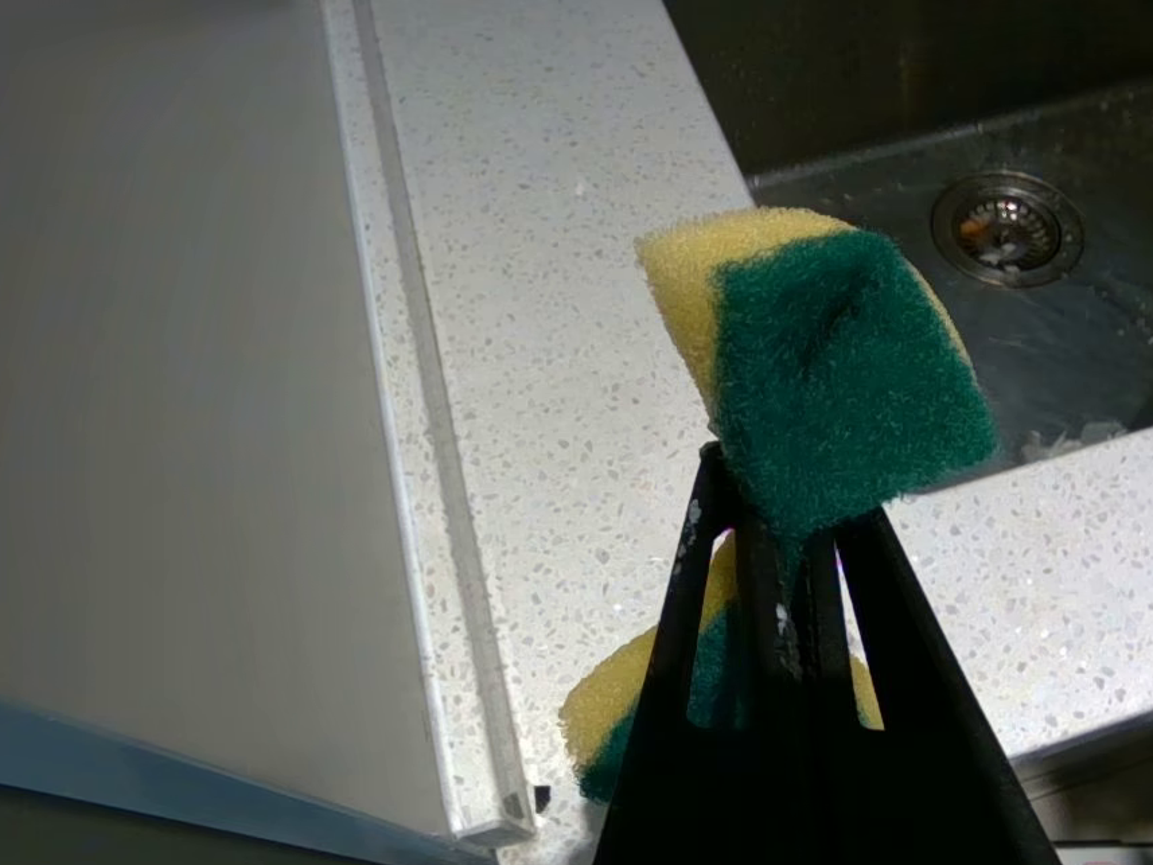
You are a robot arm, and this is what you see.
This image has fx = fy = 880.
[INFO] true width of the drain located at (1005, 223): 5in
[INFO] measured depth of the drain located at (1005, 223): 27in
